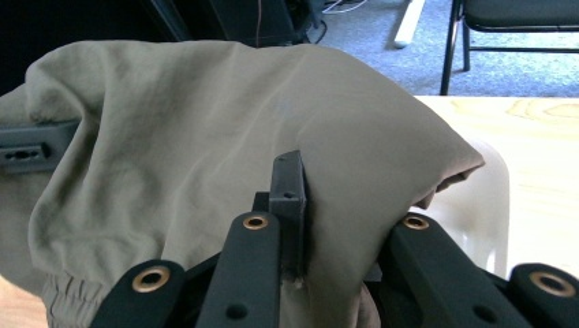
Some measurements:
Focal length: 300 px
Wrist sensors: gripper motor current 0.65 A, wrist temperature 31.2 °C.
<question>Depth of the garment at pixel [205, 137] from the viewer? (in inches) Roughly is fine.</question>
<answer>6</answer>
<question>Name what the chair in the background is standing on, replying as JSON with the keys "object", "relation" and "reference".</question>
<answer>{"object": "chair", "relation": "on", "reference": "blue carpet"}</answer>
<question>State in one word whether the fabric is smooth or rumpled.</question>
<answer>Rumpled</answer>
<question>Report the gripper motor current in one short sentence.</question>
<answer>The gripper motor current is 0.65 A.</answer>
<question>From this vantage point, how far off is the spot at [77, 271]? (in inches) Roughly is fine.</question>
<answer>5</answer>
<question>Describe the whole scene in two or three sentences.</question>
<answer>A black gripper is in front of a greyish-olive piece of fabric with a gathered edge, which fills much of the view. Part of a white container and a light wooden surface show at the right. Behind them are a blue carpeted floor, a dark chair and some dark equipment.</answer>
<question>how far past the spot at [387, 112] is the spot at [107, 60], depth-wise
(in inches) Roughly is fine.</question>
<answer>3</answer>
